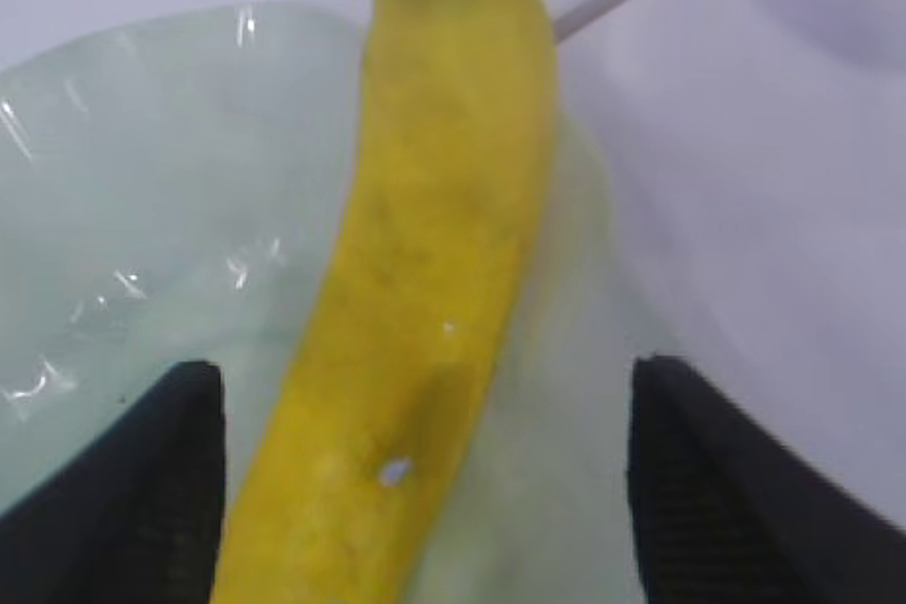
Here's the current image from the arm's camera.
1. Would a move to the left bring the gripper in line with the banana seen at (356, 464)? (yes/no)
yes
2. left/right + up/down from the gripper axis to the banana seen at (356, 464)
0.012m left, 0.041m down
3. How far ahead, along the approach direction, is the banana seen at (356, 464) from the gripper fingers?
~0.046m
